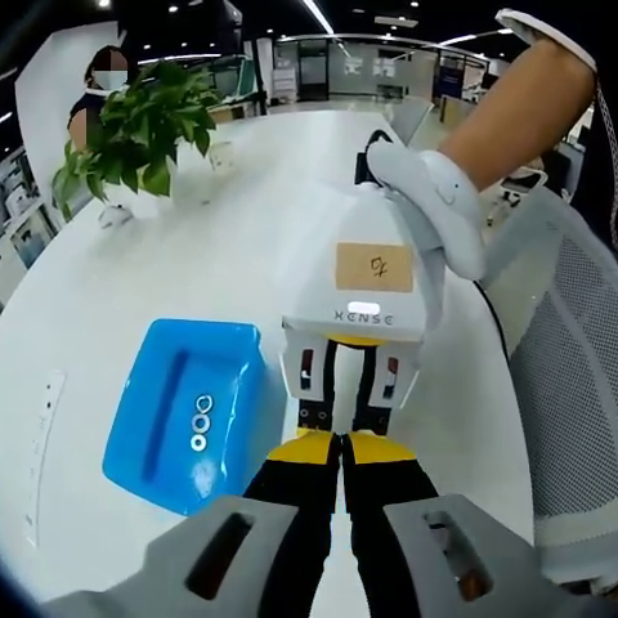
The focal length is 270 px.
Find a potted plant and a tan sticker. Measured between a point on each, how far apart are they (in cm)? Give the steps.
Potted plant: pixel (160, 112), depth ≈ 29.4 cm
Tan sticker: pixel (366, 267), depth ≈ 8.8 cm
Difference across the image ≈ 45.3 cm
Depth difference = 29.4 − 8.8 = 20.6 cm
Distance = √(difference across the image² + depth difference²) = √(45.3² + 20.6²) = 49.8 cm
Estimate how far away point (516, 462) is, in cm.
18.7
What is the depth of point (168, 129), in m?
0.347
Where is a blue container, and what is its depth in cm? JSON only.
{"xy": [177, 453], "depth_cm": 19.3}
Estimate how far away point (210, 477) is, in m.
0.183
